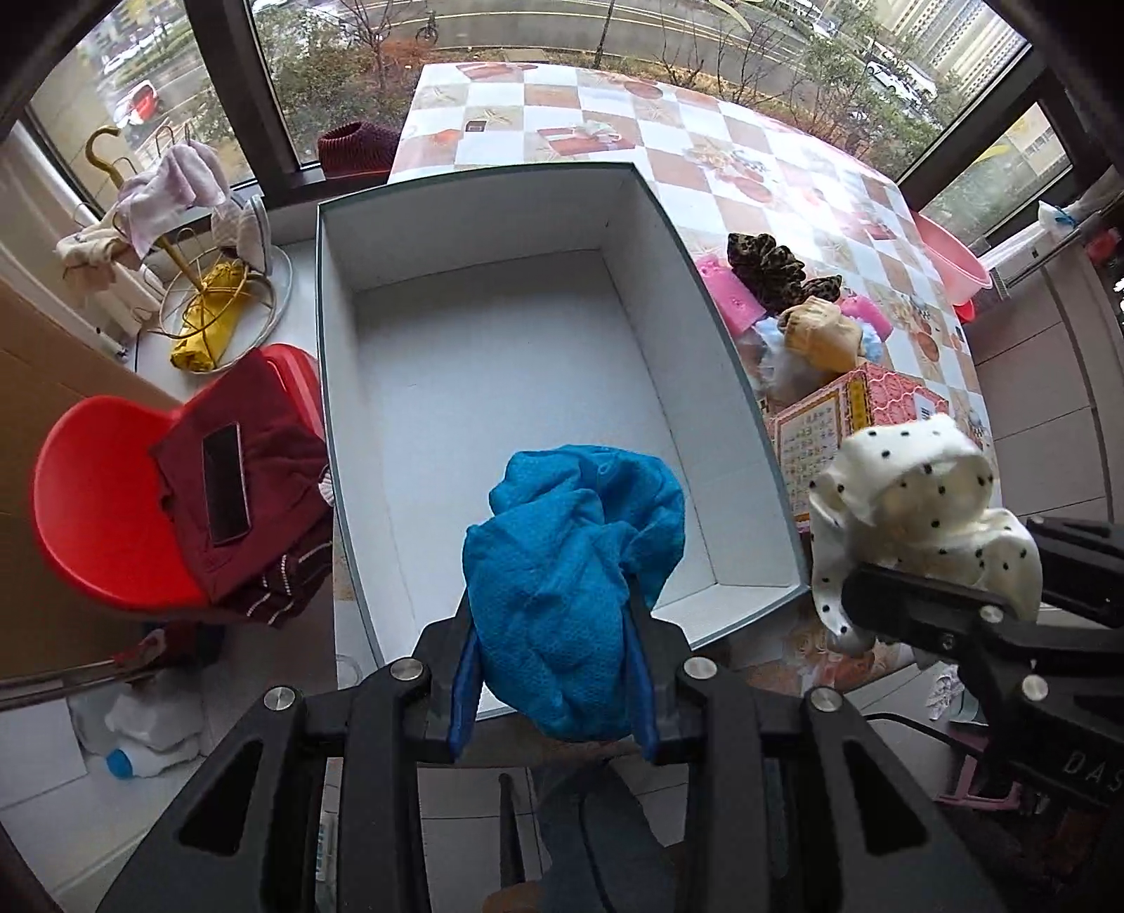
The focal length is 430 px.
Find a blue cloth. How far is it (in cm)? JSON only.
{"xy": [583, 518], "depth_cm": 10.1}
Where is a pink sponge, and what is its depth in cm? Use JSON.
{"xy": [739, 309], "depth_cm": 30.1}
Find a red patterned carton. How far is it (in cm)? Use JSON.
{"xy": [872, 394], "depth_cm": 15.3}
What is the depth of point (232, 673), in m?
0.68
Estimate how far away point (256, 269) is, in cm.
72.3
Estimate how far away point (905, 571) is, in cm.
8.8
